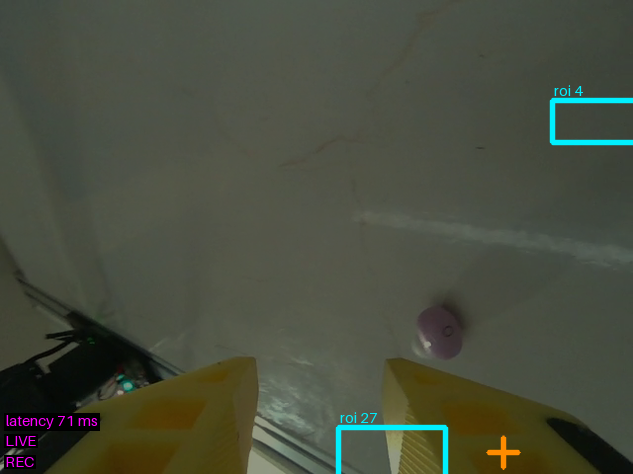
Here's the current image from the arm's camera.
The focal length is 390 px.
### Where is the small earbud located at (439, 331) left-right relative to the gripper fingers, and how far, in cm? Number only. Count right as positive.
+4.7

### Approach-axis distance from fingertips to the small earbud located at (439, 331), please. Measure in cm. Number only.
5.0

